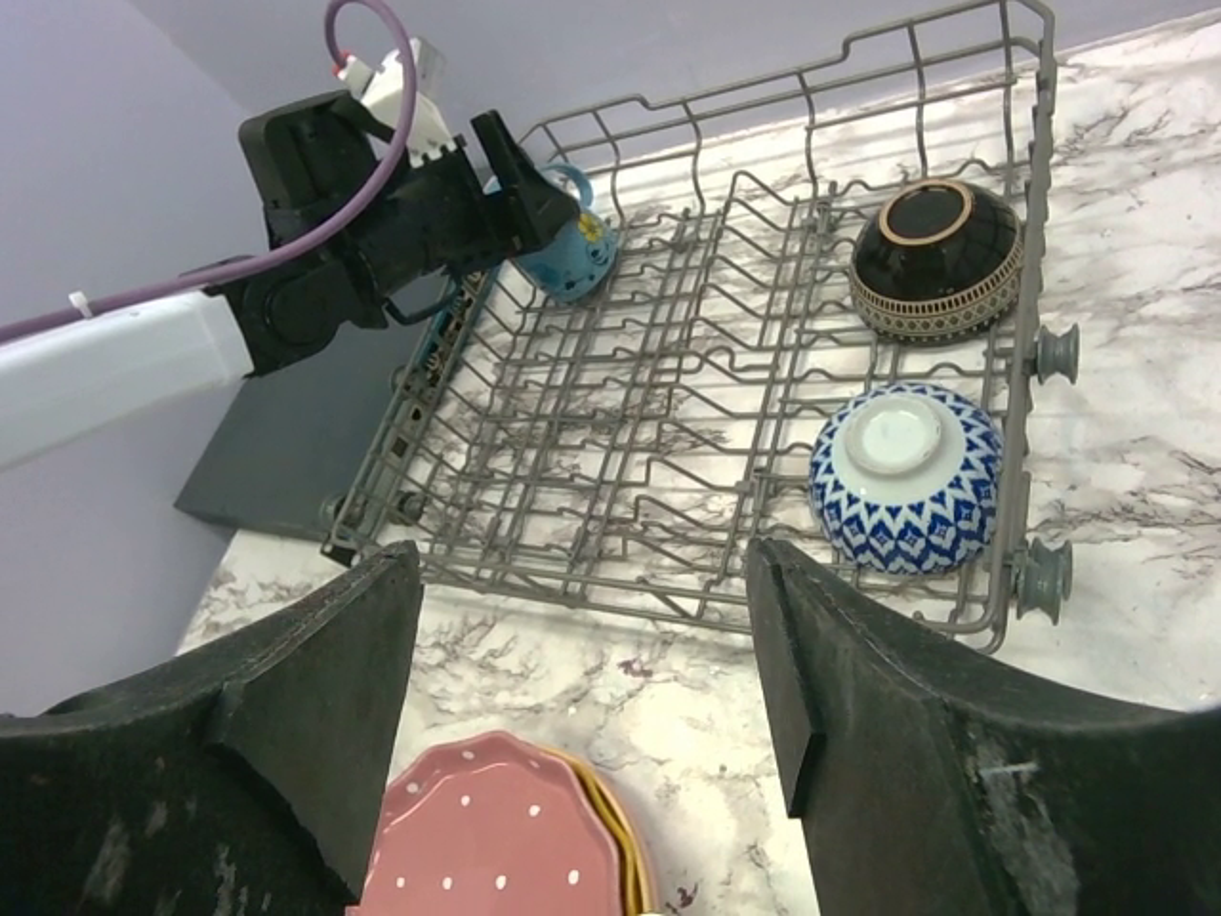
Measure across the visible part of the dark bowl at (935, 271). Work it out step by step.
True span ≈ 10.0 cm
Opposite edges: (935, 180), (935, 342)
Apparent span = 342 − 180 = 162 px
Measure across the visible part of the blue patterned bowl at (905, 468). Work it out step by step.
True span ≈ 10.6 cm
Opposite edges: (896, 574), (913, 383)
Apparent span = √((913 − 896)² + (574 − 383)²) = 192 px
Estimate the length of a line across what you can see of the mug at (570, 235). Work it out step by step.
True span ≈ 11.4 cm
Opposite edges: (554, 298), (587, 176)
Apparent span = √((587 − 554)² + (298 − 176)²) = 126 px
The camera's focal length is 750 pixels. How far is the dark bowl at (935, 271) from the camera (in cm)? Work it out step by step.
Depth = focal length × true span / apparent span = 750 × 10.0 / 162 = 46.3 cm
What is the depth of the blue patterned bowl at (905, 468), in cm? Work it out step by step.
Depth = focal length × true span / apparent span = 750 × 10.6 / 192 = 41.4 cm
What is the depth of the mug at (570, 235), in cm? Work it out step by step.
Depth = focal length × true span / apparent span = 750 × 11.4 / 126 = 67.9 cm
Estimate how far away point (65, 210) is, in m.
0.716
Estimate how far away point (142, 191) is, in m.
0.773
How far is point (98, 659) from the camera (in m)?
0.738
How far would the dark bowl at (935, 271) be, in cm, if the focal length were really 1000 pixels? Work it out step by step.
Depth = focal length × true span / apparent span = 1000 × 10.0 / 162 = 61.7 cm
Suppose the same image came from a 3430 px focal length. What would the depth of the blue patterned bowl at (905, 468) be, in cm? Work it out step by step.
Depth = focal length × true span / apparent span = 3430 × 10.6 / 192 = 189.4 cm
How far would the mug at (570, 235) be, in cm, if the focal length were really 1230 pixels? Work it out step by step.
Depth = focal length × true span / apparent span = 1230 × 11.4 / 126 = 111.3 cm
